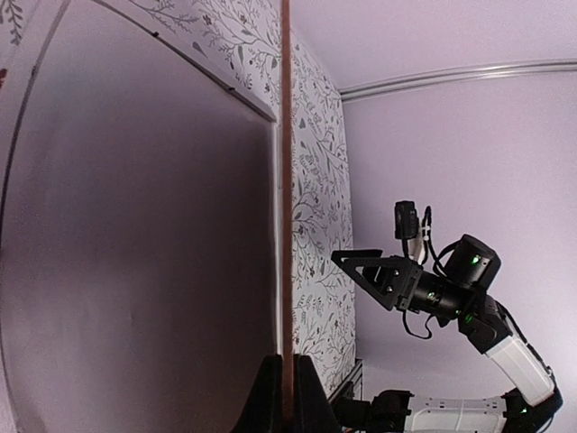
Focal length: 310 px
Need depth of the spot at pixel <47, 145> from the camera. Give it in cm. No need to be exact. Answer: 15 cm
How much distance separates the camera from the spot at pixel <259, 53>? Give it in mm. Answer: 397 mm
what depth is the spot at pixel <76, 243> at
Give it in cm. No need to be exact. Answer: 16 cm
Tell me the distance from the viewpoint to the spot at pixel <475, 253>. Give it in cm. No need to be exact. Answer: 36 cm
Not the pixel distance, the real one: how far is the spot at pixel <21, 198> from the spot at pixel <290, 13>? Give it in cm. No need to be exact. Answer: 55 cm
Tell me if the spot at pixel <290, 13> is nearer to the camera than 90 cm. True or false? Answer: true
